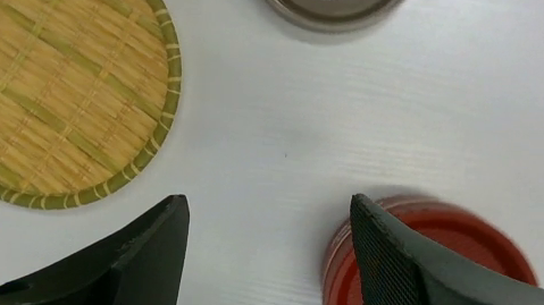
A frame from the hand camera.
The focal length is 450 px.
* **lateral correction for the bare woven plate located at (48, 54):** left
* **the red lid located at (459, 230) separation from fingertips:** 14.2 cm
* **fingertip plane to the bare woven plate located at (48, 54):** 15.7 cm
